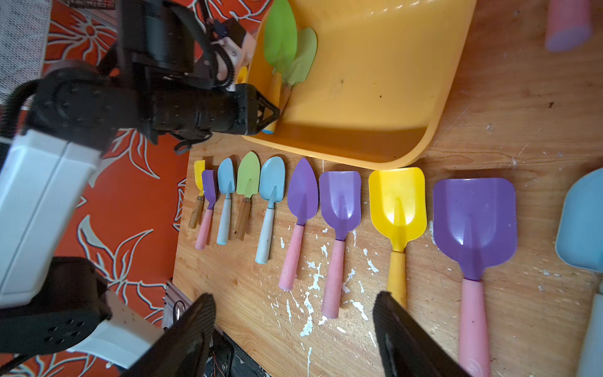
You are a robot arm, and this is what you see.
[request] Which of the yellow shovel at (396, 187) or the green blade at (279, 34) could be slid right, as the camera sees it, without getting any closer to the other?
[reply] the yellow shovel
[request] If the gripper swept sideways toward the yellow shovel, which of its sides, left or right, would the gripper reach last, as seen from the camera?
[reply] right
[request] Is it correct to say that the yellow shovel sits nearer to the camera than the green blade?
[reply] yes
